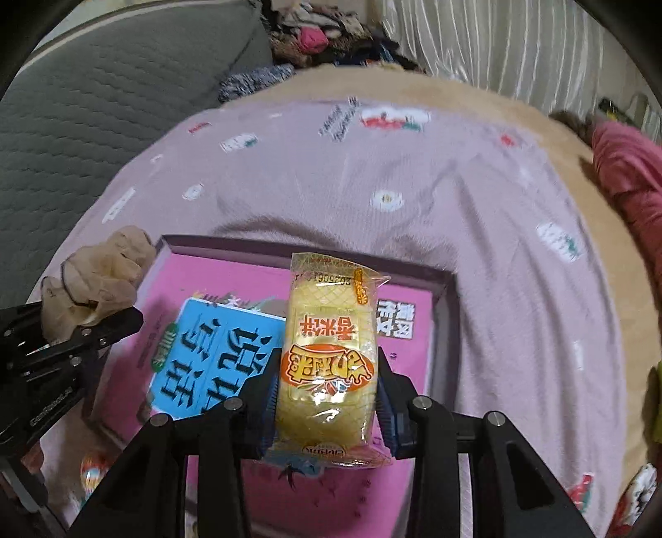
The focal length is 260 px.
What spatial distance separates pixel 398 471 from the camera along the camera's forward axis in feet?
0.45

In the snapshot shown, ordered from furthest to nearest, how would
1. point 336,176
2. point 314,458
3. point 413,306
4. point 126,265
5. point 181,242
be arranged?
point 336,176
point 181,242
point 413,306
point 126,265
point 314,458

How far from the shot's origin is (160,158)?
42.0cm

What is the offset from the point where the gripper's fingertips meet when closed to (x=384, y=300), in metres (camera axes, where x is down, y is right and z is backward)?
(-0.027, 0.045, -0.079)

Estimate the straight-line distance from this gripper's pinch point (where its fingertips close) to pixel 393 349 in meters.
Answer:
0.08

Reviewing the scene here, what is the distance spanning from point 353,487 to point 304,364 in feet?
0.38

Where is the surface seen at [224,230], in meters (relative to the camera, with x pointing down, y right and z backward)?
(-0.067, -0.117, -0.265)

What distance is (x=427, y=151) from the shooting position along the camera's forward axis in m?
0.32

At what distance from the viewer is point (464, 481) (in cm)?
12.2

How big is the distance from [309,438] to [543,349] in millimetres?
217

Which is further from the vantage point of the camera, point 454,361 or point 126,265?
point 454,361

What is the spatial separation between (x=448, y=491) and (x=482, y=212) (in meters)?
0.28

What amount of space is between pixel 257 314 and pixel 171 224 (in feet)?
0.66

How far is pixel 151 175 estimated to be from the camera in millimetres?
383

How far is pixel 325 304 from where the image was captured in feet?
0.36

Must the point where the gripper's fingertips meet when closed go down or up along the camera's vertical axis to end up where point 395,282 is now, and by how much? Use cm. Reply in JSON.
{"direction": "up", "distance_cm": 4.3}

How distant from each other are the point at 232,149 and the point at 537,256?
0.48m

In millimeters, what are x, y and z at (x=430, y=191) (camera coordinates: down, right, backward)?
(-115, 120, -266)

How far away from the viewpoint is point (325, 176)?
0.30 meters

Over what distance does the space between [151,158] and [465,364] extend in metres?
0.69

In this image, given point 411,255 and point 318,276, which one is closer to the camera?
point 318,276

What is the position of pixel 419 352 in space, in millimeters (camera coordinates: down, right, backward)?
(48, 70, -182)

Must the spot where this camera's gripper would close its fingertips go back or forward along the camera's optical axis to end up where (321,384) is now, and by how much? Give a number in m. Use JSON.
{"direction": "back", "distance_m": 0.038}

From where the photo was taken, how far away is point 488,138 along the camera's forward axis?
366mm

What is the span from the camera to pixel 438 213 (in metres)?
0.25

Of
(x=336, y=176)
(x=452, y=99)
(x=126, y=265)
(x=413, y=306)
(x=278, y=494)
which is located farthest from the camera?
(x=452, y=99)
